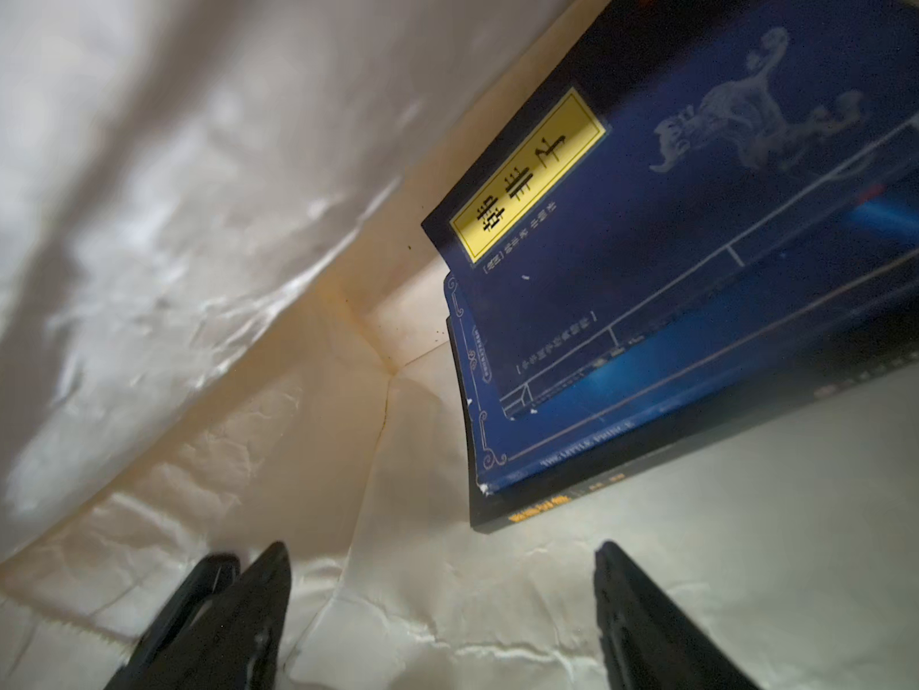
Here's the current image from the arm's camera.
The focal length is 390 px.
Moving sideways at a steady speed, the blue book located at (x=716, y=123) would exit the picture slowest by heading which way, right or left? Left
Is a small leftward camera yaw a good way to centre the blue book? No
